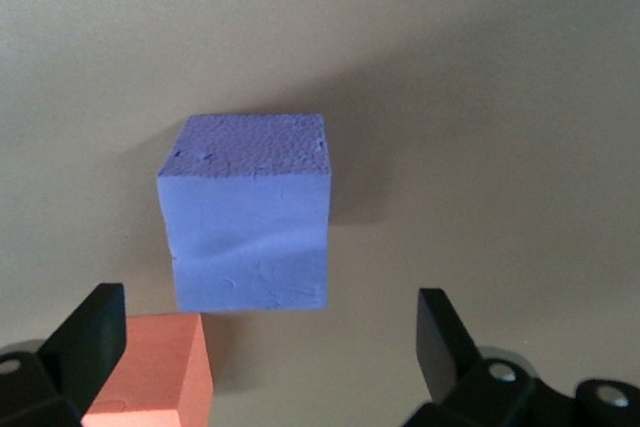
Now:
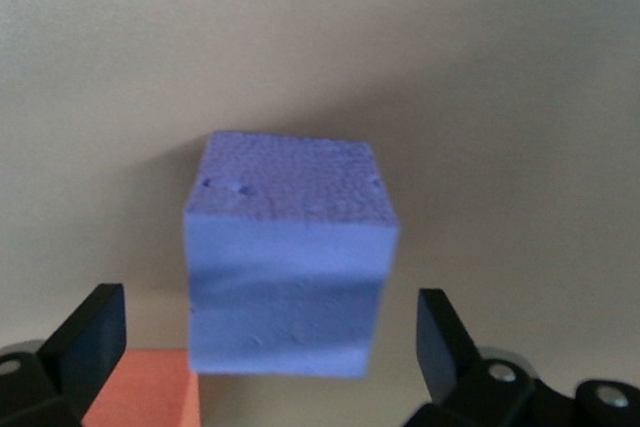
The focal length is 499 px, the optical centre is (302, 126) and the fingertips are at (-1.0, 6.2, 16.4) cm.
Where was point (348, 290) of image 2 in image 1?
[298, 231]
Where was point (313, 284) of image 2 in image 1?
[268, 227]
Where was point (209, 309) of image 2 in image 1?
[187, 256]
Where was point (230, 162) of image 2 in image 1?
[199, 137]
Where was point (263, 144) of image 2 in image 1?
[230, 122]
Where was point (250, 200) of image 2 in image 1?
[211, 163]
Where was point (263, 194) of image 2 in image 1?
[223, 158]
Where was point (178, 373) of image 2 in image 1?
[185, 331]
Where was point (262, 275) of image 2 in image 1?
[226, 223]
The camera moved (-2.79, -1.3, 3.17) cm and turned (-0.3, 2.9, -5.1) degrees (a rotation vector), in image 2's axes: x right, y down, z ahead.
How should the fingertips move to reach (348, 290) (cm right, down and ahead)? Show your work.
Match in image 1: (298, 231)
Lens distortion: small
With the camera's turn undone = (298, 231) rotated by (0.3, -2.9, 5.1) degrees = (264, 227)
Shift in x = 264 - 348 = -84 px
Pixels from centre = 264 - 302 = -38 px
Depth = (focal length * move right - pixels from centre * move ahead) / shift = (499 * (-2.79) - (-38) * 3.17) / (-84) = (-1392.21 - (-120.46)) / (-84) = -1271.75 / (-84) = 15.1 cm
Right of the camera = (x - centre x) * depth / focal length = (348 - 302) * 15.1 / 499 = 1.4 cm
Down from the camera = (y - centre y) * depth / focal length = (290 - 126) * 15.1 / 499 = 5.0 cm
Offset = (right, down, depth) - fingertips = (1.4, 5.0, 15.1) - (-1.0, 6.2, 16.4) = (2.4, -1.2, -1.3) cm
Between the fingers? maybe
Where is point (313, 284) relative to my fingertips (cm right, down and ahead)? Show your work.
Match in image 1: (268, 227)
Lens distortion: small
With the camera's turn undone = (268, 227) rotated by (0.3, -2.9, 5.1) degrees = (234, 220)
Shift in x = 234 - 313 = -79 px
Pixels from centre = 234 - 302 = -68 px
Depth = (focal length * move right - pixels from centre * move ahead) / shift = (499 * (-2.79) - (-68) * 3.17) / (-79) = (-1392.21 - (-215.56)) / (-79) = -1176.65 / (-79) = 14.9 cm
Right of the camera = (x - centre x) * depth / focal length = (313 - 302) * 14.9 / 499 = 0.3 cm
Down from the camera = (y - centre y) * depth / focal length = (284 - 126) * 14.9 / 499 = 4.7 cm
Offset = (right, down, depth) - fingertips = (0.3, 4.7, 14.9) - (-1.0, 6.2, 16.4) = (1.3, -1.5, -1.5) cm
Between the fingers? maybe
